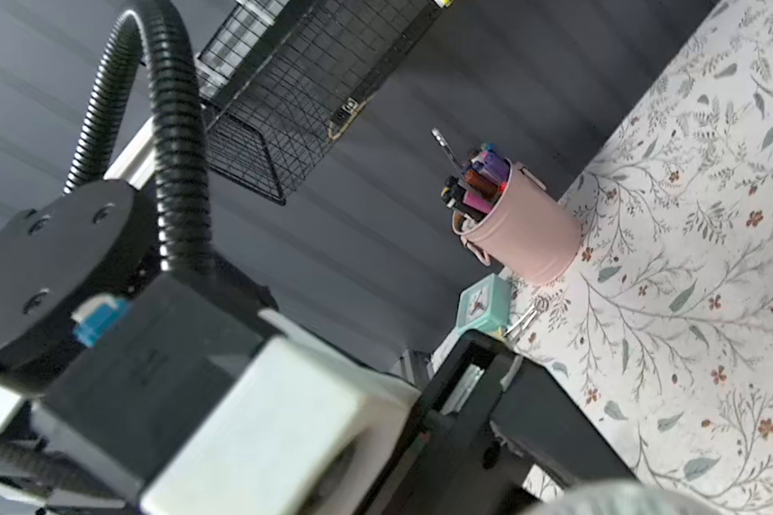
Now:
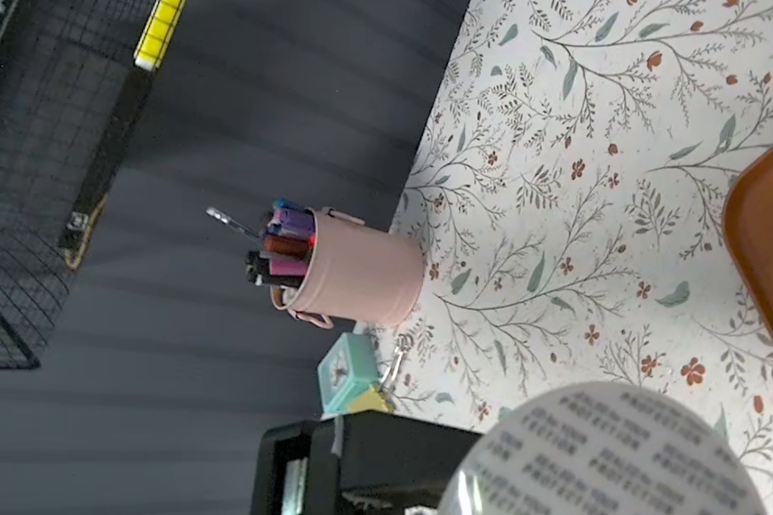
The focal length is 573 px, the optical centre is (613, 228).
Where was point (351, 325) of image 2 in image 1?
[499, 269]
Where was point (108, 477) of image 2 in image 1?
[284, 308]
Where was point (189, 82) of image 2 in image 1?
[453, 21]
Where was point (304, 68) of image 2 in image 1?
[542, 39]
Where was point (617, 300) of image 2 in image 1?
[755, 354]
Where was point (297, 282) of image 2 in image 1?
[479, 217]
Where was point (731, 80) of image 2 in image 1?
out of view
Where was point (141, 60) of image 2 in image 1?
out of view
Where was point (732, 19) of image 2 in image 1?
out of view
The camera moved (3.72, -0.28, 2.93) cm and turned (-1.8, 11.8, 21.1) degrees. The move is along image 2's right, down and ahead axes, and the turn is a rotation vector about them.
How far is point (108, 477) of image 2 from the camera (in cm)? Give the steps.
In image 1: (284, 308)
Lens distortion: small, but non-square pixels can throw off triangulation
Depth ≈ 58.7 cm
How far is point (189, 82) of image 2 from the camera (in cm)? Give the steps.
In image 1: (453, 21)
Lens distortion: small, but non-square pixels can throw off triangulation
Depth ≈ 56.9 cm
